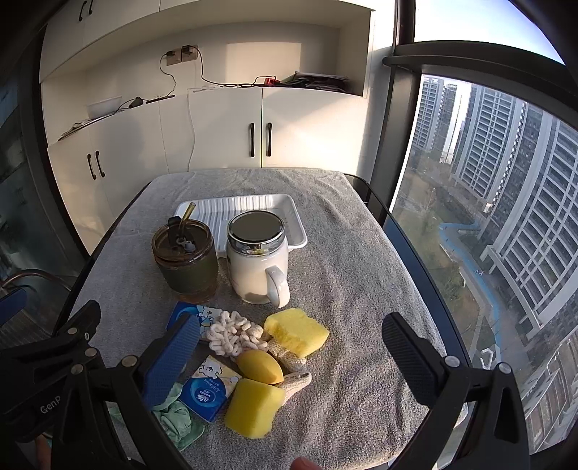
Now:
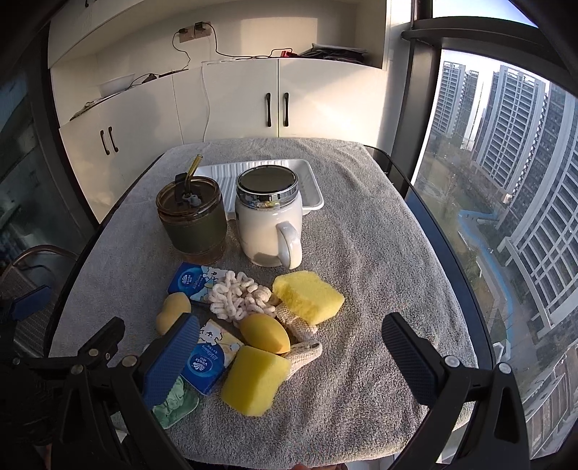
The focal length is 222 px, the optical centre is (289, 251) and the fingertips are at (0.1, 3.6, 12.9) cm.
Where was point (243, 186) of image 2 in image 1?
[234, 234]
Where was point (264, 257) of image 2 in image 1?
[254, 296]
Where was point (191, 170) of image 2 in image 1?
[185, 215]
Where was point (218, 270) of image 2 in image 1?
[213, 309]
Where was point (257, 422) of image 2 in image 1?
[258, 443]
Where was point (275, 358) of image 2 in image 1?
[271, 387]
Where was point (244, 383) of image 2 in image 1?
[245, 410]
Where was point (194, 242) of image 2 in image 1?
[189, 284]
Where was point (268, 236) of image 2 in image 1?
[258, 279]
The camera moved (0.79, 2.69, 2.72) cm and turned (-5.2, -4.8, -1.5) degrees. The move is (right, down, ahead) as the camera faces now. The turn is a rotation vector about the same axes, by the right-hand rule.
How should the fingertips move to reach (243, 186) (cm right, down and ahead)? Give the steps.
Match in image 1: (234, 234)
Lens distortion: too large to triangulate
Depth by eye ≈ 23.9 cm
Right of the camera ≈ -5.2 cm
Down from the camera ≈ -7.3 cm
Offset = (right, down, depth) - fingertips = (-5.2, -7.3, 23.9) - (0.1, 3.6, 12.9) = (-5.3, -10.9, 11.0) cm
Between the fingers? no
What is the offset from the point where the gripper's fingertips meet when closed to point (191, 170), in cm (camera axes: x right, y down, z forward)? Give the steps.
Match in image 1: (185, 215)
Lens distortion: too large to triangulate
Depth by eye ≈ 23.5 cm
Right of the camera ≈ -11.7 cm
Down from the camera ≈ -9.7 cm
Offset = (right, down, depth) - fingertips = (-11.7, -9.7, 23.5) - (0.1, 3.6, 12.9) = (-11.8, -13.3, 10.6) cm
Between the fingers? no
